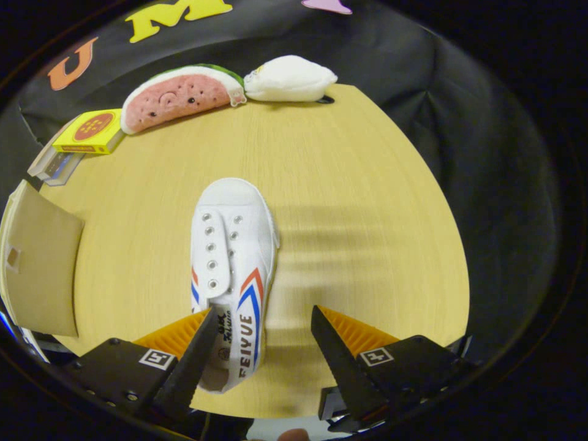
The white canvas shoe at pixel x=233, y=269 is less than 0.083 m from camera, true?

no

Compare the white plush at pixel x=290, y=78 with the round wooden table at pixel x=361, y=202: which one is closer to the camera?

round wooden table

What's the range from the camera to the watermelon-slice plush at pixel x=180, y=97 in metres? Round it. Just the number.

0.27

how much behind the point at x=252, y=291 is the point at x=408, y=252
Use metres. Round it. Just the number.

0.06

